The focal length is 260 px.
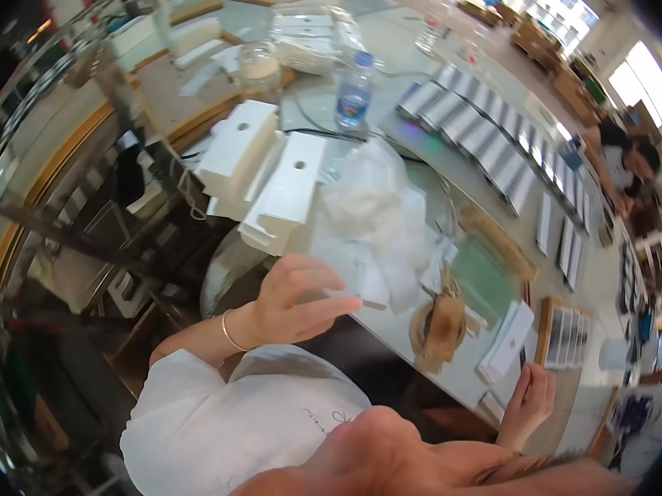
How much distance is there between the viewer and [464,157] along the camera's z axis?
0.375 m

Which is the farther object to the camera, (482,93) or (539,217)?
(482,93)

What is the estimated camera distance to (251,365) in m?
0.470

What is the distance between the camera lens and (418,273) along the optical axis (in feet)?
1.309

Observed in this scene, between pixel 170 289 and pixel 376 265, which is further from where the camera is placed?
pixel 170 289

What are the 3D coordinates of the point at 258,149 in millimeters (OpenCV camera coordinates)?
(-111, -153, 364)

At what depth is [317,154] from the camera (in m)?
0.360

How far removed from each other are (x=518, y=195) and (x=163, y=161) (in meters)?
0.780

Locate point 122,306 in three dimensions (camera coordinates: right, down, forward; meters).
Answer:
(-0.749, 0.209, 0.669)

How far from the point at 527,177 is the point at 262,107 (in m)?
0.489

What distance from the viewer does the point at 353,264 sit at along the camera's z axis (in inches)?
16.12

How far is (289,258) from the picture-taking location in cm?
24.1

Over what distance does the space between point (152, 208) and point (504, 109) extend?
88.3 cm

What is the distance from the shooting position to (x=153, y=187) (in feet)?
1.522

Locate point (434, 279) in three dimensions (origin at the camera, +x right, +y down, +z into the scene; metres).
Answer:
(0.180, 0.054, 0.415)

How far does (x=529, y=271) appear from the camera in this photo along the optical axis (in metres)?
0.382

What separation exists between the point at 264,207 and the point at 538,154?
571 millimetres

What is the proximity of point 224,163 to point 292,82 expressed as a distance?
32.6cm

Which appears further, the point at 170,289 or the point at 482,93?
the point at 170,289

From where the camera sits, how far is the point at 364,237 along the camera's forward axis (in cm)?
39.9

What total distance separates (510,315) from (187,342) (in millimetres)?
576

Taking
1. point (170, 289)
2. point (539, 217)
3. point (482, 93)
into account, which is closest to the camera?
point (539, 217)

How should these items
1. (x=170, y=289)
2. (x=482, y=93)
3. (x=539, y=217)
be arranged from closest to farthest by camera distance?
(x=539, y=217)
(x=482, y=93)
(x=170, y=289)
